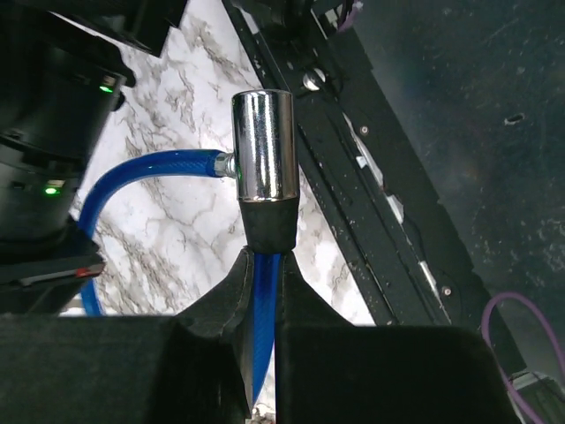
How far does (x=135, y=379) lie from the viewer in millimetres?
30

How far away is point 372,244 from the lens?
1.543 ft

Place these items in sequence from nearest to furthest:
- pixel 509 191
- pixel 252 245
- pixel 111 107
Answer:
pixel 252 245 → pixel 111 107 → pixel 509 191

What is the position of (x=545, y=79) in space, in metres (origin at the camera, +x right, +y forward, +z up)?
(0.345, 0.453, 0.182)

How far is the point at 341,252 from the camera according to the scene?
474mm

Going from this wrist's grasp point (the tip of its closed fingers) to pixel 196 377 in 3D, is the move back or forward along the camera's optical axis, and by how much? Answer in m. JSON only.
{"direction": "back", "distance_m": 0.108}

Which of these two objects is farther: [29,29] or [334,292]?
[334,292]

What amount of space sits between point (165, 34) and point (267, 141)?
3.77 inches

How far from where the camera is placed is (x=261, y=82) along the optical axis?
485 mm

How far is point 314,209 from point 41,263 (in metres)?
0.341

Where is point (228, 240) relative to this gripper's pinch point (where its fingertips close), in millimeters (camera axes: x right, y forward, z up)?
(-73, 335, -15)

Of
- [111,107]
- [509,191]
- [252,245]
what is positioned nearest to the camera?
[252,245]

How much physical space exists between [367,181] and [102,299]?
1.353 feet

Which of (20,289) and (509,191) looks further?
(509,191)

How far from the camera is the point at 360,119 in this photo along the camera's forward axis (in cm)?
47.1

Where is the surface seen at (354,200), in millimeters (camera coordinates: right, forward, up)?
(95, 473, 21)

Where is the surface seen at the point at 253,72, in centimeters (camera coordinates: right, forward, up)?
(-4.4, 48.5, 20.2)

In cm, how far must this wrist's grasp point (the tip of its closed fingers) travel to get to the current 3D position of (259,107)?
6.4

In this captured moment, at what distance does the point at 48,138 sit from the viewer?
160 mm

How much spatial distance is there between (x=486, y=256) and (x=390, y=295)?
0.449 ft

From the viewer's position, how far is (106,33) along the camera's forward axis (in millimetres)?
151

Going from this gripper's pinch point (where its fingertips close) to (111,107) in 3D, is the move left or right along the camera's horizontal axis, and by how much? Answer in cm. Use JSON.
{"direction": "left", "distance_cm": 8.6}

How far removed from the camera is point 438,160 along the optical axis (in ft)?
1.518

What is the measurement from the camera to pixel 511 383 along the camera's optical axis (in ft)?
1.471

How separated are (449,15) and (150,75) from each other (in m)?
0.425

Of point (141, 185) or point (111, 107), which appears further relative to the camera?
point (141, 185)

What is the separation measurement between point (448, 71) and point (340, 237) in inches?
10.49
